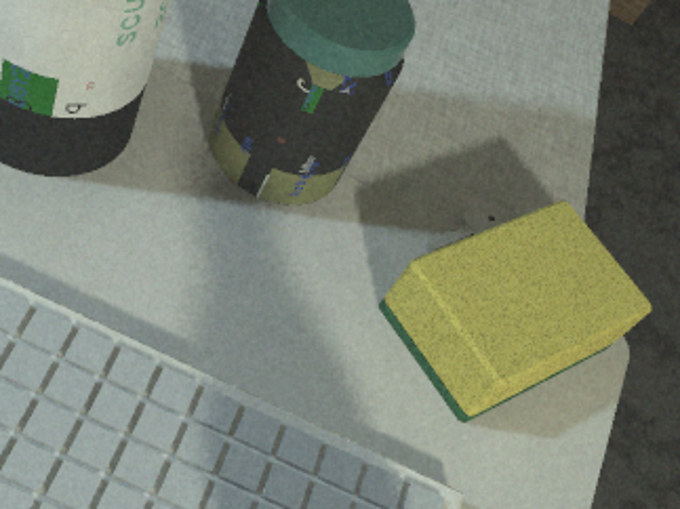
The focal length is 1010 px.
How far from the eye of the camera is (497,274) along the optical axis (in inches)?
18.88

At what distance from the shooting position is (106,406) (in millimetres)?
389

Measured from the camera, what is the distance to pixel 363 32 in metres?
0.440

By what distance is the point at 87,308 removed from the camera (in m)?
0.432
